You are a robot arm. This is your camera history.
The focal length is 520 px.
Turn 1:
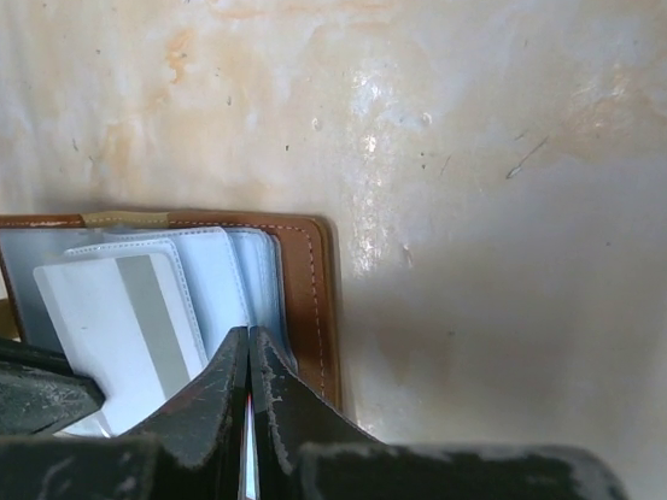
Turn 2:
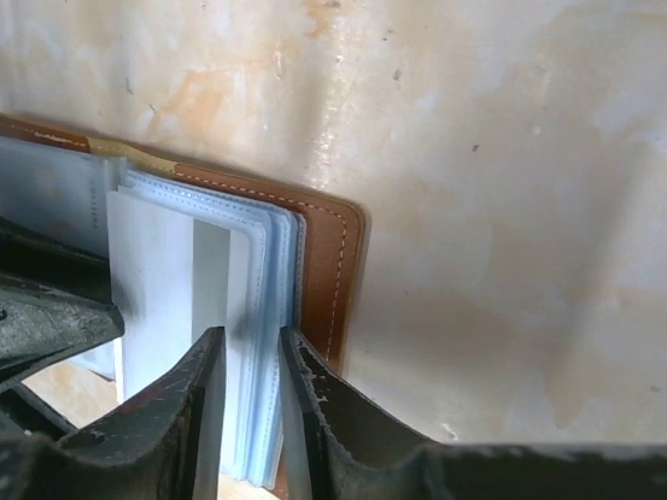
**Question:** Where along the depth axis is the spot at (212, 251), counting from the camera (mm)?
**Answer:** approx. 146 mm

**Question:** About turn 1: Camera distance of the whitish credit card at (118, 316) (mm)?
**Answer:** approx. 166 mm

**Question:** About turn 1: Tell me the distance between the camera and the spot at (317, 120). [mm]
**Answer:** approx. 125 mm

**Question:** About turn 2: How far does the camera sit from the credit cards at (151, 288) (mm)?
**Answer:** approx. 161 mm

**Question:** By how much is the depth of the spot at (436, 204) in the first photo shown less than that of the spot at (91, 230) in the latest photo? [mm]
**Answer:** 58 mm

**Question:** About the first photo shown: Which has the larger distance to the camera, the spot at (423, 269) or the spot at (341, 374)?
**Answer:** the spot at (341, 374)

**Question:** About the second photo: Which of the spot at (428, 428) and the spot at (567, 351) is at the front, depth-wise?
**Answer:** the spot at (567, 351)

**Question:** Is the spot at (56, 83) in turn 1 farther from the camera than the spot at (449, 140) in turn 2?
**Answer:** yes

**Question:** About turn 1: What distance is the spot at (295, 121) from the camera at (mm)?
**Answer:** approx. 128 mm

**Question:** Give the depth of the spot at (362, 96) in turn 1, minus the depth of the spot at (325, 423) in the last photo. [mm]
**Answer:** 36 mm

